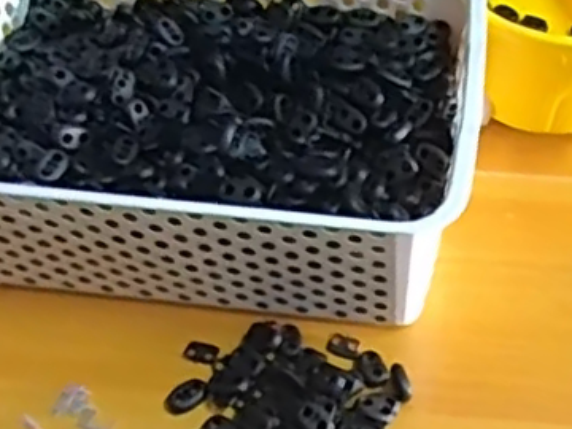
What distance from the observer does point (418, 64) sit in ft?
1.81

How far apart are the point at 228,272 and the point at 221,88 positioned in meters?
0.12

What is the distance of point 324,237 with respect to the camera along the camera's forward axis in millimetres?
462

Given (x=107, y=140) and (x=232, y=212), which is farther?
(x=107, y=140)

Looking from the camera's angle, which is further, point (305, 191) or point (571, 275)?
point (571, 275)

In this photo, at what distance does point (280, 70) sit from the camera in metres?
0.56

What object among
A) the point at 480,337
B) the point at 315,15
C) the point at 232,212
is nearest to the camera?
the point at 232,212

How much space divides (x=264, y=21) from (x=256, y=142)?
9.6cm

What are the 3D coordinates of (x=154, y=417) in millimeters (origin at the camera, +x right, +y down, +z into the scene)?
(-68, 107, 512)

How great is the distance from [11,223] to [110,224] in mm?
59

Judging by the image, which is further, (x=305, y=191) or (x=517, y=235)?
(x=517, y=235)

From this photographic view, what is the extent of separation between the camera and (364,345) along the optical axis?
0.53 m

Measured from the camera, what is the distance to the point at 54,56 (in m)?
0.60

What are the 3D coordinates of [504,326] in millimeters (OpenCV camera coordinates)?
(126, 65, 530)

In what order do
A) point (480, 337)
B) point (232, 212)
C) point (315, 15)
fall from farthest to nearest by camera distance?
1. point (315, 15)
2. point (480, 337)
3. point (232, 212)

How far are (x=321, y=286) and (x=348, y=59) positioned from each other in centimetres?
14.2

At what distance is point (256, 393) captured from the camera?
50.7cm

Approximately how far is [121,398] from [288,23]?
9.56 inches

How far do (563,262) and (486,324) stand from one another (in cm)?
6.6

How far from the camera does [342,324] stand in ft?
1.75

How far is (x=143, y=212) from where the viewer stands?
0.47 m

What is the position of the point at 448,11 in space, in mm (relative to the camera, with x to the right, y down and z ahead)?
(101, -126, 571)

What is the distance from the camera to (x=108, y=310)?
555 mm
